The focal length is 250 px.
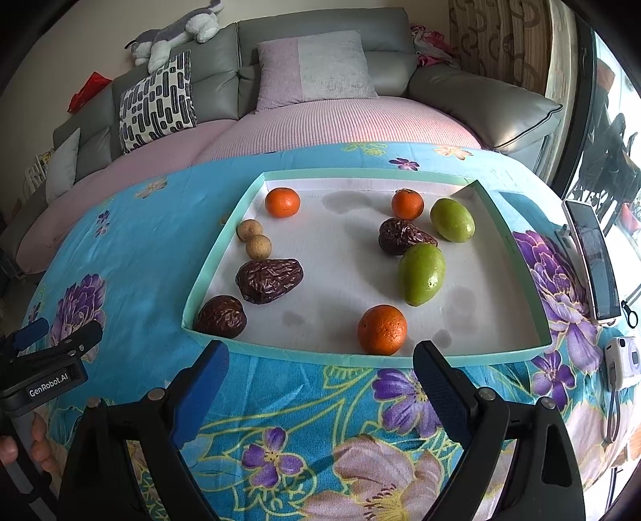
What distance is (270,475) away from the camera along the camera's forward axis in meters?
0.118

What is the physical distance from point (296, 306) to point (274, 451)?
116 mm

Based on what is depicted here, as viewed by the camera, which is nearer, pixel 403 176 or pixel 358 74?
pixel 403 176

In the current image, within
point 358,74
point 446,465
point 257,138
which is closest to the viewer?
point 446,465

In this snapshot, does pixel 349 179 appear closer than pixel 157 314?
No

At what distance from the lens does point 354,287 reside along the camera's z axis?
8.14 inches

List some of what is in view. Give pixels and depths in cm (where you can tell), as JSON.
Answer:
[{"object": "tray", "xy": [224, 257], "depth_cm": 23.2}, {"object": "phone", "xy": [593, 261]}, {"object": "sofa", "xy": [390, 72], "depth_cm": 69.6}]

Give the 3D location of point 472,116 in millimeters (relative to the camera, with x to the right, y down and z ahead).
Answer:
(407, -425, 456)

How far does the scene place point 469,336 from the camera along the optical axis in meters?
0.166

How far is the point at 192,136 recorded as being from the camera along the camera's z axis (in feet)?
2.148

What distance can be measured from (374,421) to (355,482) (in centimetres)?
4.5

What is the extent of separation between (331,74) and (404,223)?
72.1 centimetres

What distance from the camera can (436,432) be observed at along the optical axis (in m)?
0.124

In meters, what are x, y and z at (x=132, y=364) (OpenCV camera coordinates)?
(-0.179, 0.085, 0.173)

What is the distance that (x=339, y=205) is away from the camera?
0.282 meters

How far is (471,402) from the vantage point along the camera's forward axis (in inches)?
2.45

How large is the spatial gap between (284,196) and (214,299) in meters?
0.137

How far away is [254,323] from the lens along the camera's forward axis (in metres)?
0.195
